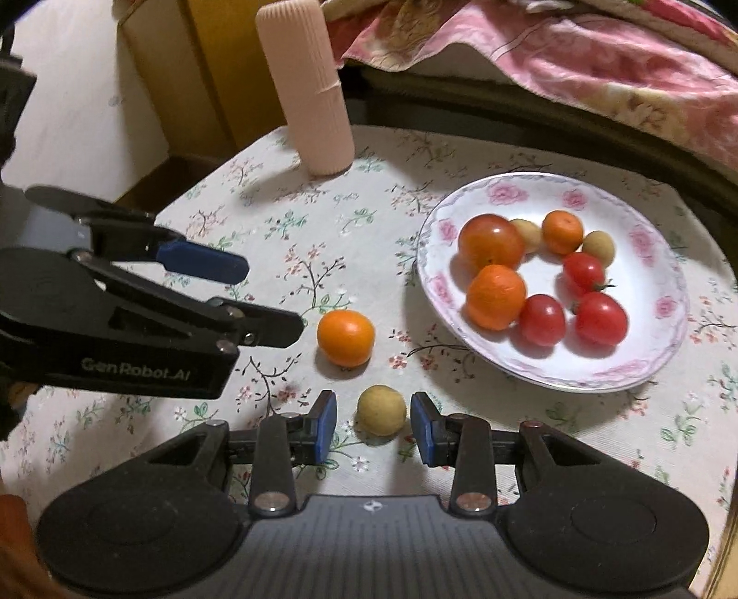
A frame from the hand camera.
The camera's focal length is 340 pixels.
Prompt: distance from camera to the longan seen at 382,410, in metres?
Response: Its depth is about 0.143 m.

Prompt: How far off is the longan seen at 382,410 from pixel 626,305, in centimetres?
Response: I get 16.9 cm.

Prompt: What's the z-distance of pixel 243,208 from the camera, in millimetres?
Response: It's 316 mm away.

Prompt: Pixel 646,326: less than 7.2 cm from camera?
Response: no

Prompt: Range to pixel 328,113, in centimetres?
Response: Close to 27.0 cm.

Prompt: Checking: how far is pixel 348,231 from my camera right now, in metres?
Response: Roughly 0.269 m from the viewpoint.

